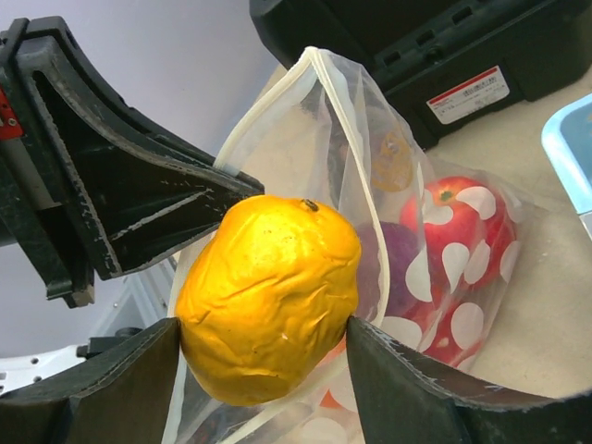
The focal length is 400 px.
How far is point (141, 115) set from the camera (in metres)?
0.18

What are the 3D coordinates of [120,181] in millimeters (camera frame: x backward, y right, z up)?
(-165, -74, 17)

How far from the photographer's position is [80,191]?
0.481 ft

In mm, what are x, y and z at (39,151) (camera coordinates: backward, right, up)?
(-126, -85, 23)

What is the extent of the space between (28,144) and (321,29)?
20.1cm

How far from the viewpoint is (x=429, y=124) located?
358 millimetres

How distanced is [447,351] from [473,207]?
9.5 cm

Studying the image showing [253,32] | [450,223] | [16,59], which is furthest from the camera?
[253,32]

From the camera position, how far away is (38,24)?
14.2 cm

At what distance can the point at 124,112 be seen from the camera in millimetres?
164

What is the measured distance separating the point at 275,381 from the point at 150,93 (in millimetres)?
521

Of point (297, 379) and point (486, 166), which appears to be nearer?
point (297, 379)

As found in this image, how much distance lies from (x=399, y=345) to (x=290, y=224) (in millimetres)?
48

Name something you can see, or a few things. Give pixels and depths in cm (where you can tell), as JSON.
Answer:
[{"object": "zipper", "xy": [356, 139]}, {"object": "yellow-orange fruit", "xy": [272, 296], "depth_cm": 12.2}]

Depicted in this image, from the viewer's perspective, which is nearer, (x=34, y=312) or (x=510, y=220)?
(x=510, y=220)

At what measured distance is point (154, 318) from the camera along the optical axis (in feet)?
1.88

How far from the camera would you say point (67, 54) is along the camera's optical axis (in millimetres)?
143

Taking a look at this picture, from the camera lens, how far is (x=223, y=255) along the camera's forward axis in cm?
13.1
